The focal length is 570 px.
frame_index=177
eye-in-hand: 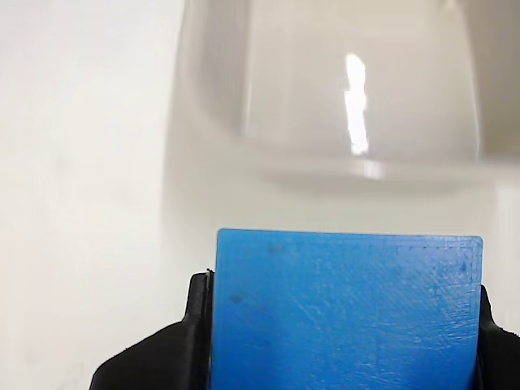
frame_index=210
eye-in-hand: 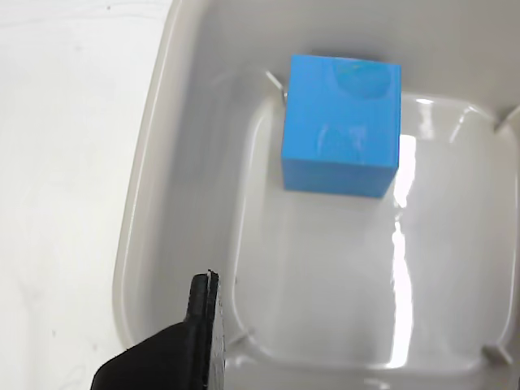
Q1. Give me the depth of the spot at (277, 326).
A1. 26.1 cm

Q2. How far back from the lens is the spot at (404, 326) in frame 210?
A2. 25.9 cm

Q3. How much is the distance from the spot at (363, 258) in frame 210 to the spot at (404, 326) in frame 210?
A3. 4.0 cm

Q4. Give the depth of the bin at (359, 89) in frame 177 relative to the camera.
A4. 34.0 cm

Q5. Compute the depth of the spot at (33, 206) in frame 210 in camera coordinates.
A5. 28.2 cm

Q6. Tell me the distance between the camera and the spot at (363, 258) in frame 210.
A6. 26.7 cm

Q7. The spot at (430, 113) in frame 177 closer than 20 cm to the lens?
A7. no

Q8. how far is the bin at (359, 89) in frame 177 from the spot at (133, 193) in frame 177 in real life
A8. 15.0 cm

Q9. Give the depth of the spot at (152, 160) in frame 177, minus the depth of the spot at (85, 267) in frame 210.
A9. 5.2 cm

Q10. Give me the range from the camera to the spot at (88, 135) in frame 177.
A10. 32.9 cm

